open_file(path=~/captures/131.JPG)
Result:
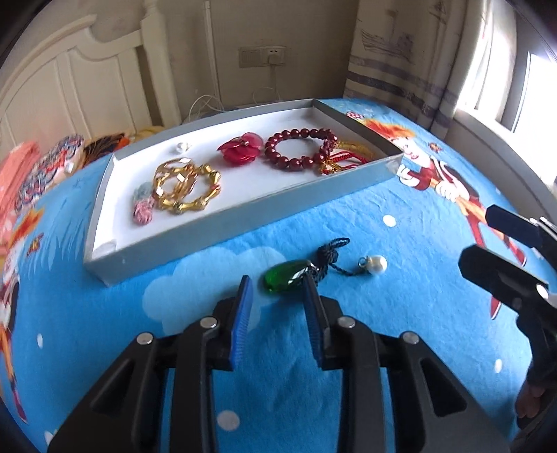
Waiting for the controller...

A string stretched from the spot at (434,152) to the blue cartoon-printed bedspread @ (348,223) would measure 9.6 inches.
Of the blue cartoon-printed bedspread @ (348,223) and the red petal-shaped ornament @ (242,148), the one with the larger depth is the red petal-shaped ornament.
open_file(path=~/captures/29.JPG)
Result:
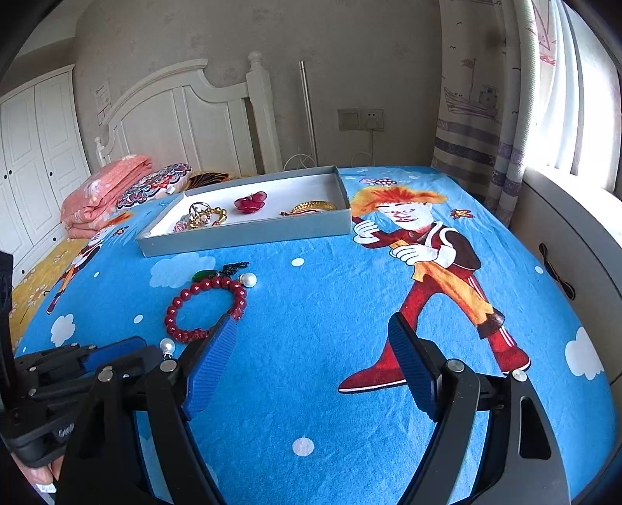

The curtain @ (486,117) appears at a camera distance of 16.0 inches.
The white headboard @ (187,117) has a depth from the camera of 35.2 inches.
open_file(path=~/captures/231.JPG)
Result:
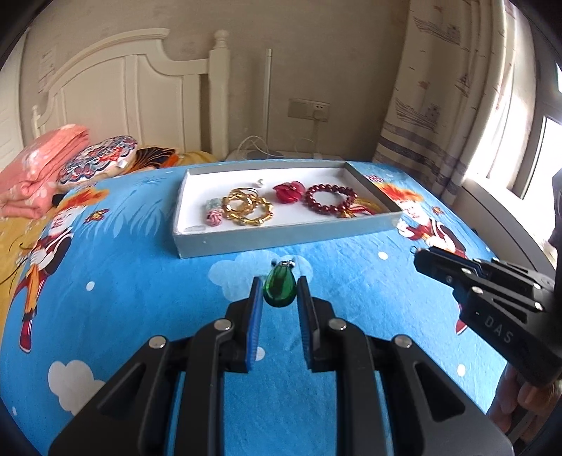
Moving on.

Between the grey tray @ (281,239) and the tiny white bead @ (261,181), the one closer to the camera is the grey tray.
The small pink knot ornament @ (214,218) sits 9.8 inches from the camera.
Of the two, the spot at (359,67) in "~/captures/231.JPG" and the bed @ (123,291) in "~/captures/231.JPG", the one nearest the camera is the bed @ (123,291) in "~/captures/231.JPG".
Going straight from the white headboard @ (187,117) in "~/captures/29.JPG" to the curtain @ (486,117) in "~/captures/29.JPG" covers 47.1 inches.
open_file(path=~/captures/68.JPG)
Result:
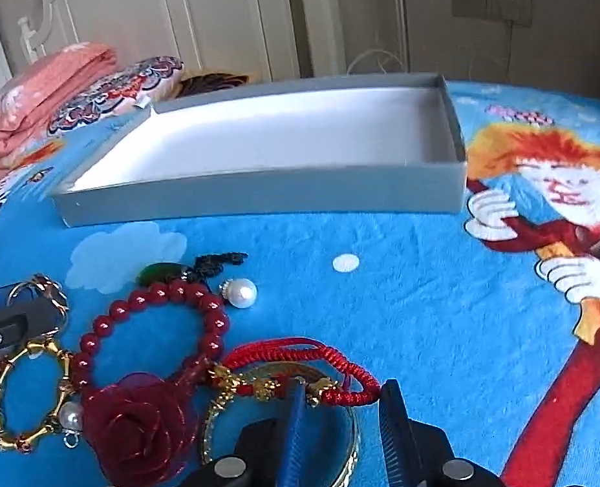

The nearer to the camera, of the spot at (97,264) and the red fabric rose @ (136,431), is the red fabric rose @ (136,431).
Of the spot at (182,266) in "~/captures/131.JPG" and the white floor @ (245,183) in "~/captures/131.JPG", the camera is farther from the white floor @ (245,183) in "~/captures/131.JPG".
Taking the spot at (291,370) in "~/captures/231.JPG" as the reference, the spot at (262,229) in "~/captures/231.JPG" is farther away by 3.1 inches.
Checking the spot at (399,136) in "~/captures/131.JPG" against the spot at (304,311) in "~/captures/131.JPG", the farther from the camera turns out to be the spot at (399,136) in "~/captures/131.JPG".
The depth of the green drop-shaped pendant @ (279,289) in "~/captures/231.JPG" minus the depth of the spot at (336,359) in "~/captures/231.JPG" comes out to 2.3 inches.
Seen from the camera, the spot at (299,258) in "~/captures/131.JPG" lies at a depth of 5.6 inches.
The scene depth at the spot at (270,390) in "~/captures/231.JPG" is 4.8 inches.
